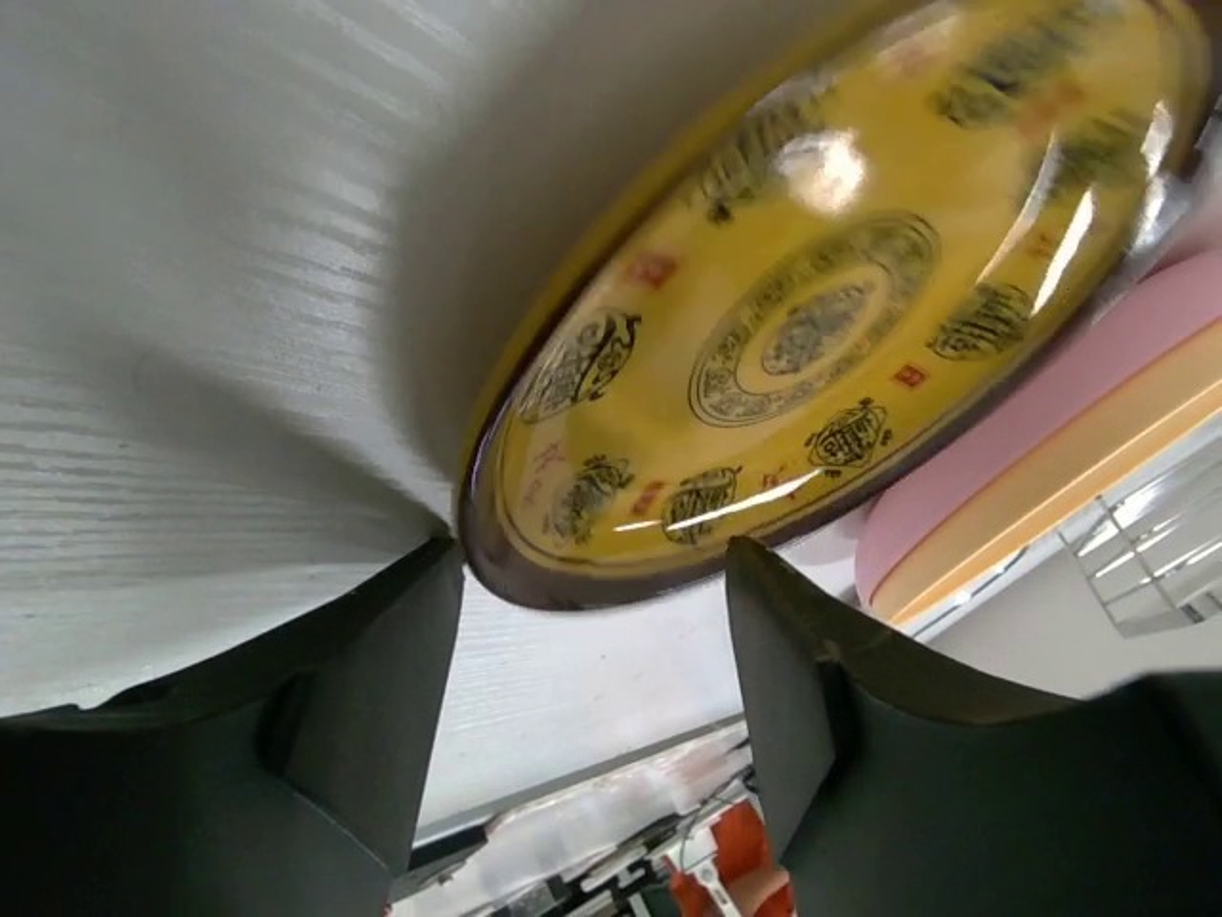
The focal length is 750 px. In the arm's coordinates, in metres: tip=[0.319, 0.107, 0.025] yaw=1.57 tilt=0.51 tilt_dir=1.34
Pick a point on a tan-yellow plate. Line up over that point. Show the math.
Tan-yellow plate: at (860, 247)
Where the gripper would land: (579, 537)
Error right in the picture ≈ 0.056 m
Error up in the picture ≈ 0.049 m
Picture right, in the arm's axes = (cos(yaw), sin(yaw)) = (cos(1.57), sin(1.57)) = (0.001, 1.000)
Picture up, in the arm's axes = (-sin(yaw), cos(yaw)) = (-1.000, 0.001)
Move = error right × picture right + error up × picture up = 0.056 × (0.001, 1.000) + 0.049 × (-1.000, 0.001) = (-0.049, 0.056) m
Target = tip + move = (0.319, 0.107) + (-0.049, 0.056) = (0.270, 0.163) m
Length of the move = √((-0.049)² + 0.056²) = 0.074 m
Already lined up (within 0.02 m)? 0.074 ≥ 0.02, so no
